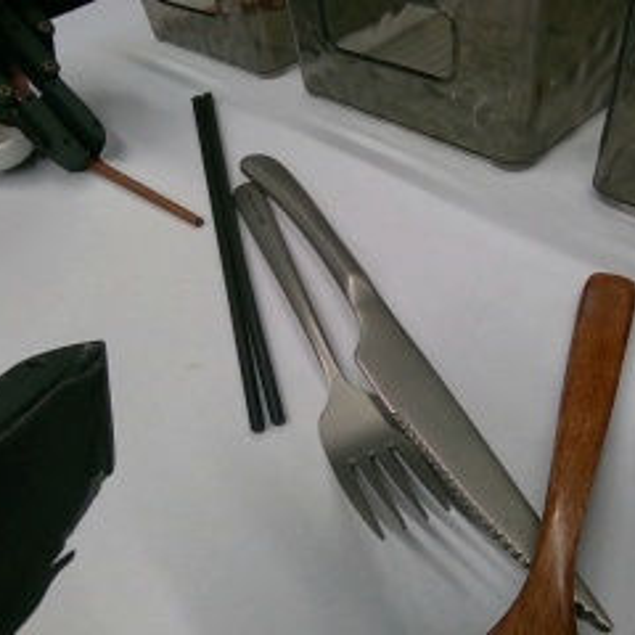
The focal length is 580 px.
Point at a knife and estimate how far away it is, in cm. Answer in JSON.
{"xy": [432, 416], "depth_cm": 16.7}
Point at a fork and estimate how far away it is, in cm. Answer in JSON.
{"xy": [371, 453], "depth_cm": 16.4}
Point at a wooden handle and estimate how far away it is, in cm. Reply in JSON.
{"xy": [609, 321], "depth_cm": 17.5}
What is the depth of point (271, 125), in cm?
31.0
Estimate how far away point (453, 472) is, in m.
0.15
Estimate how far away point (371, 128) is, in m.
0.29
